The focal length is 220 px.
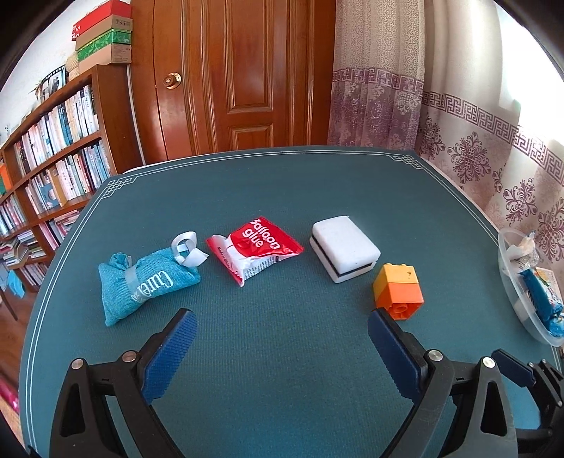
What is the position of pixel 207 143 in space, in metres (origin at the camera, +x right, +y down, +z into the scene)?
(-0.323, -0.442, 0.804)

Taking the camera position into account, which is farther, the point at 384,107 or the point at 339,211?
the point at 384,107

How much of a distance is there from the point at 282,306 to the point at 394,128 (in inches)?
21.37

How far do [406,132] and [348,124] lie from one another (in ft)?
0.63

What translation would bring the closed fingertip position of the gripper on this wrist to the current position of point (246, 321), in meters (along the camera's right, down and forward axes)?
(-0.030, 0.026, 0.039)

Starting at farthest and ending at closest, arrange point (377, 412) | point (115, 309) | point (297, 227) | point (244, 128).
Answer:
1. point (244, 128)
2. point (297, 227)
3. point (115, 309)
4. point (377, 412)

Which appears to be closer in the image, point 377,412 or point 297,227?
point 377,412

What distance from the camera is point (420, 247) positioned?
232mm

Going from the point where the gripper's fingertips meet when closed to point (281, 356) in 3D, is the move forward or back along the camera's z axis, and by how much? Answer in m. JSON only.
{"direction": "forward", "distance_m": 0.019}

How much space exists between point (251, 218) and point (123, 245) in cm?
17.5

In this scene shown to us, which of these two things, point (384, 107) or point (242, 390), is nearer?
point (242, 390)

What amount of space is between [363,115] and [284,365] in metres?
0.61

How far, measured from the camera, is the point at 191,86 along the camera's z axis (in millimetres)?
621

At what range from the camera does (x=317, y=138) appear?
0.88 meters

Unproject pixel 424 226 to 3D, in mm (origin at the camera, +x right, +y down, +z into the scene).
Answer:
(198, -31, 260)

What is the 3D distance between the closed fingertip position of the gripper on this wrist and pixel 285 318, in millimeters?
48

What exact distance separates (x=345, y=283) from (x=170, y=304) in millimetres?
165

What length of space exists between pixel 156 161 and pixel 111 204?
0.67 m

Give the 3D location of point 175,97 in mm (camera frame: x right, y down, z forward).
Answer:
(-431, -600, 632)

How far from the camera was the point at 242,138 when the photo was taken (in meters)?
0.83

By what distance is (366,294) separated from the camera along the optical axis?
0.19 m

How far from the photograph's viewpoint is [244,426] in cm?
11.0

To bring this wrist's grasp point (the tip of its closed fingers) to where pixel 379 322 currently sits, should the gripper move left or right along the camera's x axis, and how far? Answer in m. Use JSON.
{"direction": "right", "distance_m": 0.048}

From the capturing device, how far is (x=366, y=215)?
271 mm

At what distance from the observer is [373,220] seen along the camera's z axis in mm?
265

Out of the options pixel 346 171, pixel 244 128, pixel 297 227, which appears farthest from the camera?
pixel 244 128

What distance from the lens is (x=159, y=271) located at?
152mm
